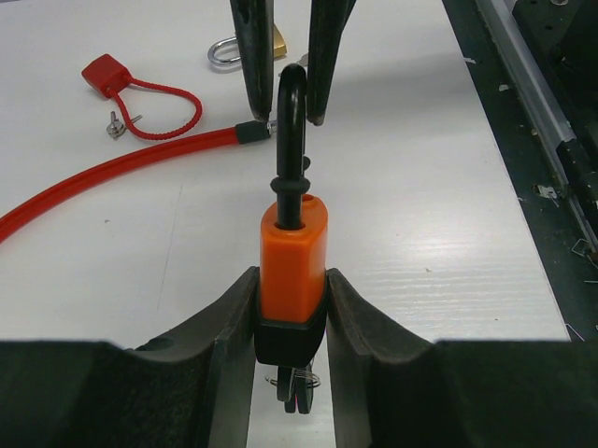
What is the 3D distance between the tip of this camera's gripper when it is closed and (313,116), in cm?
7.0

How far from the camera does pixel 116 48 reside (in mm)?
392

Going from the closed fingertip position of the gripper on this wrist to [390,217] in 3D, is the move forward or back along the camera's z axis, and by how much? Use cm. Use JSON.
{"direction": "forward", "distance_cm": 9.5}

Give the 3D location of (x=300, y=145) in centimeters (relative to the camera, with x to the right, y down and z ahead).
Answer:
(0.0, -2.2, 9.4)

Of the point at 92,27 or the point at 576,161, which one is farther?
the point at 92,27

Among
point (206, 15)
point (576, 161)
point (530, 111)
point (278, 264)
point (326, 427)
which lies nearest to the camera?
point (278, 264)

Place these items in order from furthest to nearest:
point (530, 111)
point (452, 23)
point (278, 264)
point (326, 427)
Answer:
point (452, 23)
point (530, 111)
point (326, 427)
point (278, 264)

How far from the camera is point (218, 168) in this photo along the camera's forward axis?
0.28m

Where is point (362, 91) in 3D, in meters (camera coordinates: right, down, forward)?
(0.052, -0.118, 0.310)

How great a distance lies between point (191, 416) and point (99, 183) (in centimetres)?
28.5

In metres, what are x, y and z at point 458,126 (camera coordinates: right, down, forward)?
(0.121, -0.079, 0.278)

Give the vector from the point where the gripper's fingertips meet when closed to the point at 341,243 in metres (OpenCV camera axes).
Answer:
(0.030, -0.009, 0.090)

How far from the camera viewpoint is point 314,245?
9.7cm

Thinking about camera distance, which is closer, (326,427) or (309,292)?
(309,292)

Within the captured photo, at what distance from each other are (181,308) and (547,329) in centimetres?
21.3

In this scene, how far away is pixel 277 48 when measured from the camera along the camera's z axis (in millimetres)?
335

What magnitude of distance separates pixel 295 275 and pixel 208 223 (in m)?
0.17

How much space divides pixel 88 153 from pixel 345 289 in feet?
0.96

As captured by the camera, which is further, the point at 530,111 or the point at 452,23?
the point at 452,23

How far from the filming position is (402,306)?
0.700ft

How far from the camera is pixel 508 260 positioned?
220 millimetres

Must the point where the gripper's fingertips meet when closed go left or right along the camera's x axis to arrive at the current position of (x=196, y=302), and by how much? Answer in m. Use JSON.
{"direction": "left", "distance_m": 0.062}

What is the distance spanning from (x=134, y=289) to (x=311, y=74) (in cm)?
20.2

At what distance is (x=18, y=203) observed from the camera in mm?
293

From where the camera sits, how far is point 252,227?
25.3 cm

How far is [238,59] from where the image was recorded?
34.1cm

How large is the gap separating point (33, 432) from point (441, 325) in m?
0.21
